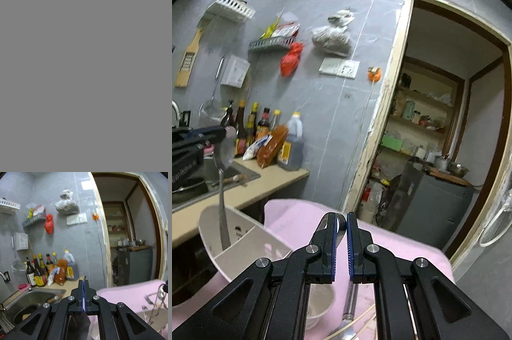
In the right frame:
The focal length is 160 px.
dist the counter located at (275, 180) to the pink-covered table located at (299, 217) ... 25.3 cm
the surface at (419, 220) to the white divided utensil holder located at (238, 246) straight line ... 113.0 cm
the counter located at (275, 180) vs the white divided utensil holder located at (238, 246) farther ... The counter
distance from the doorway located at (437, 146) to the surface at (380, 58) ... 158.5 cm
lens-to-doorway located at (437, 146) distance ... 174.7 cm
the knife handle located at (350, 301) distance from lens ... 21.1 cm
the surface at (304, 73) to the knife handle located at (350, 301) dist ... 85.0 cm
